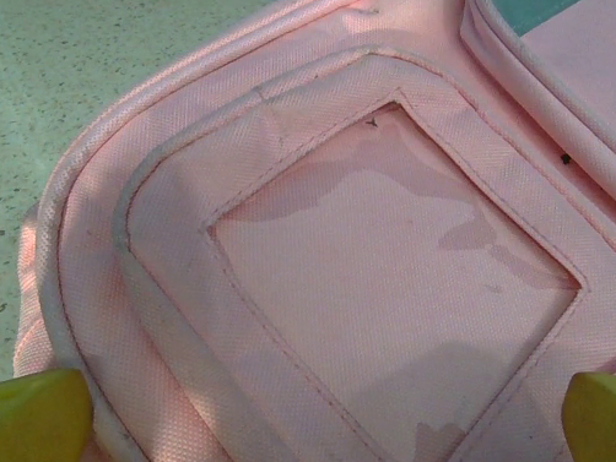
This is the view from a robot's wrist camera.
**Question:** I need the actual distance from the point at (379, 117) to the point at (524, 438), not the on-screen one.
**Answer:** 9.4 centimetres

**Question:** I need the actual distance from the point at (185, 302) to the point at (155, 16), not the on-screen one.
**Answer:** 32.0 centimetres

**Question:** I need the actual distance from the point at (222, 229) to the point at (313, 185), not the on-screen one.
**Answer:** 2.9 centimetres

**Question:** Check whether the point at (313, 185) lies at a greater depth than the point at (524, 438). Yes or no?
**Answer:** yes

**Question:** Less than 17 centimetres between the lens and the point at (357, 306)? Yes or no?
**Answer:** yes

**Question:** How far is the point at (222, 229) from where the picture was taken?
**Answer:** 12.5 centimetres

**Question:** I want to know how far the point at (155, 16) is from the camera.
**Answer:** 36.0 centimetres

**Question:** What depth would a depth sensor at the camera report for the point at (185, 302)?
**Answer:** 11.0 centimetres

